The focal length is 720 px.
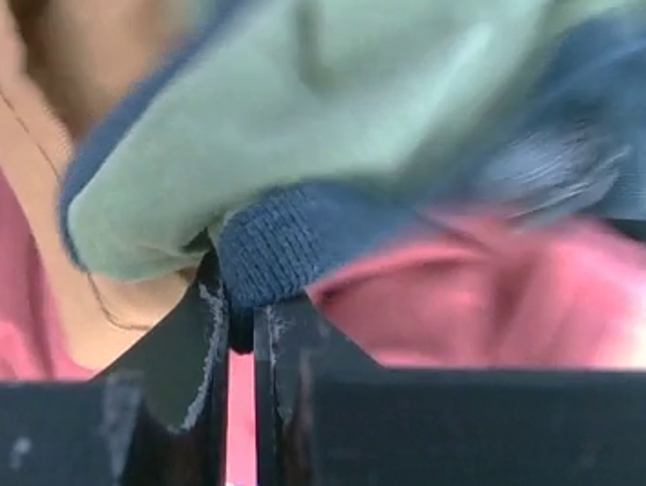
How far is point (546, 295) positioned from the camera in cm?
22.1

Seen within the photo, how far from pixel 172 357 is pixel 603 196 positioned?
0.175 meters

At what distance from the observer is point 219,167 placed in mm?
134

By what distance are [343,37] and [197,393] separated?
104mm

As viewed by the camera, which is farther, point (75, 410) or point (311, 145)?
point (311, 145)

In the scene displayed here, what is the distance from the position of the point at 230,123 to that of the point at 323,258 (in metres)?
0.034

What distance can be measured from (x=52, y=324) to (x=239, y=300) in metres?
0.153

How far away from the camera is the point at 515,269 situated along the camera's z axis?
0.226 m

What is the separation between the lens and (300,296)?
0.117 m

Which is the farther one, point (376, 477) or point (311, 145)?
point (311, 145)

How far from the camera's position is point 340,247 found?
131 millimetres

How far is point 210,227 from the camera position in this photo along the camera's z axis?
134 mm

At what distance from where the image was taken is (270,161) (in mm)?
136

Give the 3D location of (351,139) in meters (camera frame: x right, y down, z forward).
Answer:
(0.006, -0.021, 0.144)

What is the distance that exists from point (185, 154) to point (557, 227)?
0.136 meters

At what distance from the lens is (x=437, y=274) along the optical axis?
228mm

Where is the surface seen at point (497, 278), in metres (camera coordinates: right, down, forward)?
(0.053, 0.010, 0.227)

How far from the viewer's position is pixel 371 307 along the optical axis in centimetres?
22.8

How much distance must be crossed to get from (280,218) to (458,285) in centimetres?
11.1

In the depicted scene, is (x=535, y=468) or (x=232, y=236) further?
(x=232, y=236)

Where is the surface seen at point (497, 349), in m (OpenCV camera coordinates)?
(0.051, 0.031, 0.222)
